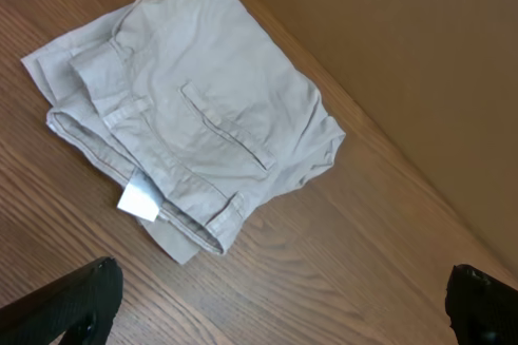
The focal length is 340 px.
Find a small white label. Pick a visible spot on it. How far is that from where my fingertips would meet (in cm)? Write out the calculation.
Where the fingertips would meet: pixel (282, 277), depth ≈ 9.5 cm
Small white label: pixel (141, 199), depth ≈ 32.2 cm
Forward = object depth − fingertip depth = 32.2 − 9.5 = 22.7 cm
Right of the fingertips ≈ -13.5 cm
Down from the fingertips ≈ 0.8 cm
Straight-line distance = √(forward² + right² + down²) = √(22.7² + (-13.5)² + 0.8²) = 26.4 cm
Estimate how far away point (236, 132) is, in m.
0.39
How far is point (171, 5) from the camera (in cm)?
37.0
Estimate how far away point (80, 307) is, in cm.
7.7
